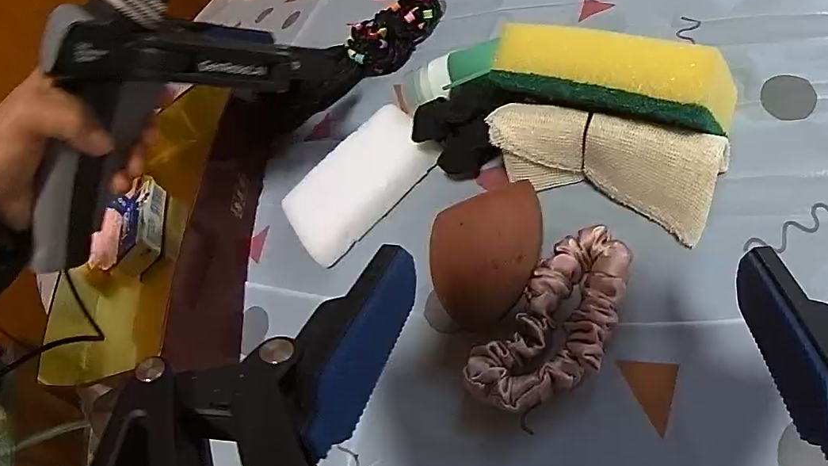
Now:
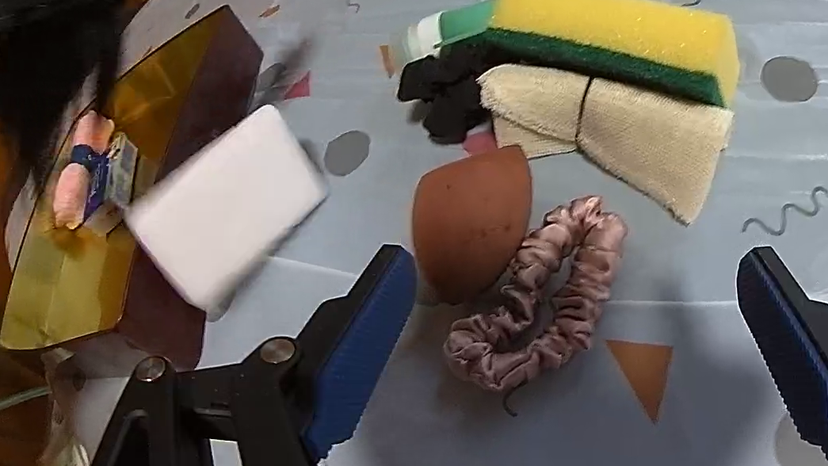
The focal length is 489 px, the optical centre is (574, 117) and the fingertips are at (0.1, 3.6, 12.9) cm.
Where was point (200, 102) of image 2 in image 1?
[224, 146]
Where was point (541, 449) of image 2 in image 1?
[557, 465]
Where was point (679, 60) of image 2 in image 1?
[670, 94]
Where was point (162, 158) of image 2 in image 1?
[192, 201]
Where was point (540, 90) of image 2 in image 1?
[544, 127]
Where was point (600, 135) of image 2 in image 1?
[603, 167]
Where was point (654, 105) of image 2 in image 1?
[652, 136]
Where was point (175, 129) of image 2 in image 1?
[204, 173]
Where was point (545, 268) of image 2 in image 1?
[556, 295]
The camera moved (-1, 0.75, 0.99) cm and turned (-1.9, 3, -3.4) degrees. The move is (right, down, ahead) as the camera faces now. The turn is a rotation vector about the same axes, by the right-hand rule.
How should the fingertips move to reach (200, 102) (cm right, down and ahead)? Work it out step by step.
Match in image 1: (224, 146)
Lens distortion: too large to triangulate
Estimated depth ≈ 24.2 cm
Right of the camera ≈ -23.7 cm
Down from the camera ≈ -1.0 cm
Offset = (right, down, depth) - fingertips = (-23.7, -1.0, 24.2) - (0.1, 3.6, 12.9) = (-23.8, -4.6, 11.3) cm
Would closing now pinch that exact spot? no
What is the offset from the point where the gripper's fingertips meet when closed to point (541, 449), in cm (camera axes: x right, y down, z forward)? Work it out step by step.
Match in image 1: (557, 465)
Lens distortion: large, but it has little effect on this depth
With the camera's turn undone = (557, 465) rotated by (1.9, -3, 3.4) degrees = (512, 440)
Parallax in x = 512 - 541 = -29 px
Pixels from centre = 512 - 574 = -62 px
Depth = (focal length × move right - pixels from centre × move ahead) / parallax = (489 × (-1) - (-62) × 0.99) / (-29) = (-489 - (-61.38)) / (-29) = -427.62 / (-29) = 14.7 cm
Right of the camera ≈ -1.2 cm
Down from the camera ≈ 12.0 cm
Offset = (right, down, depth) - fingertips = (-1.2, 12.0, 14.7) - (0.1, 3.6, 12.9) = (-1.3, 8.4, 1.8) cm
Would closing now pinch that exact spot? no
